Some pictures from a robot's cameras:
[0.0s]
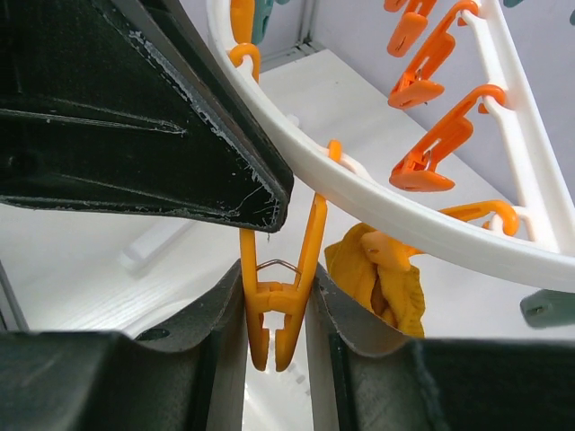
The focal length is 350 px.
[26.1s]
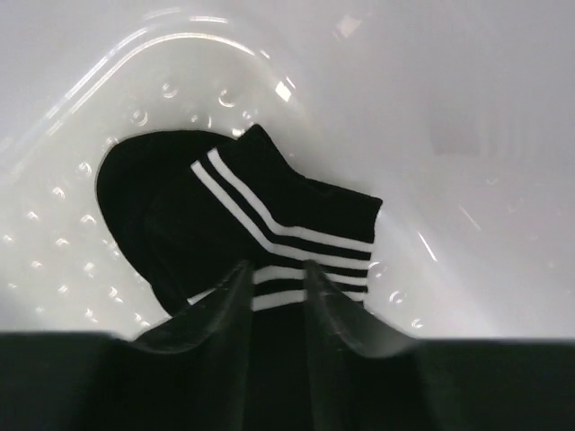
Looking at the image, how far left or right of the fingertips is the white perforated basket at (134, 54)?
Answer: Left by 5.9 cm.
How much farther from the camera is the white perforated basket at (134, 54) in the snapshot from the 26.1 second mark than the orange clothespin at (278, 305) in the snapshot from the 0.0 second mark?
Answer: 2.8 cm.
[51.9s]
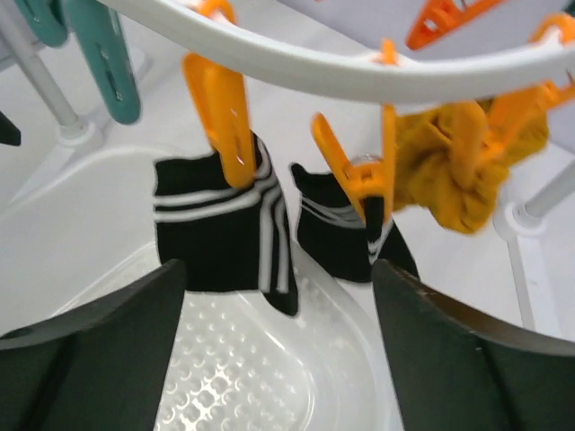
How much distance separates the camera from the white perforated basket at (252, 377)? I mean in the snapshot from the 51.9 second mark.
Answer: 37.0 cm.
